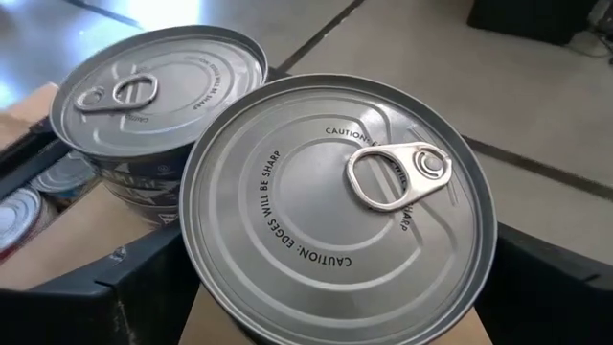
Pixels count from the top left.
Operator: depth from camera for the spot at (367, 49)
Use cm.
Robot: 203.0 cm.
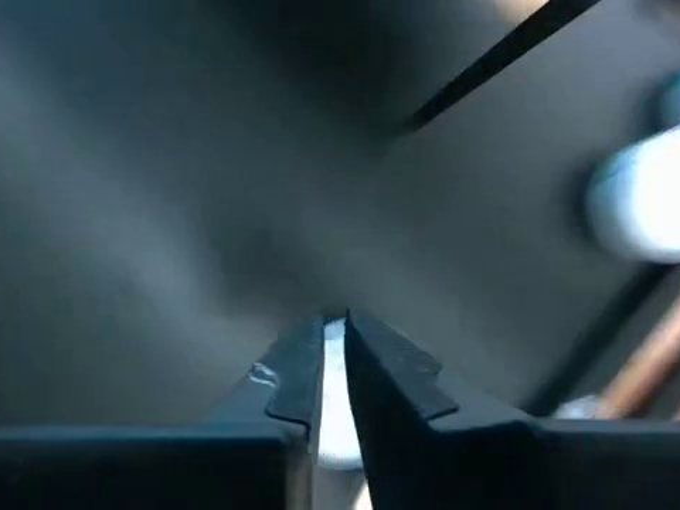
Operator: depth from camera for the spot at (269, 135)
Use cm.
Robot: 30.4 cm.
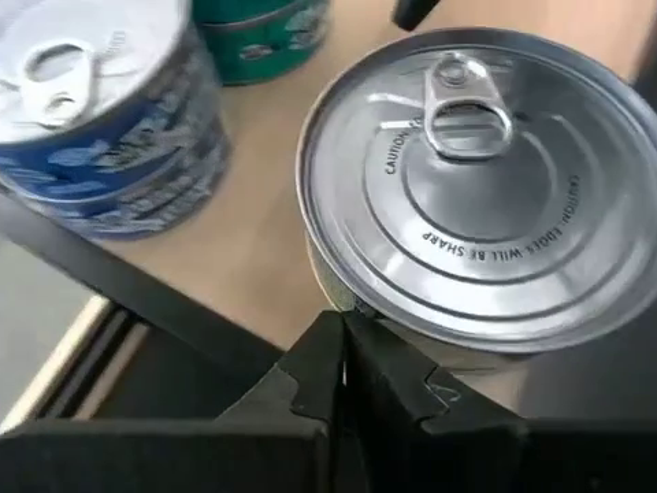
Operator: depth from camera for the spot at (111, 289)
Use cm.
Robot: 12.7 cm.
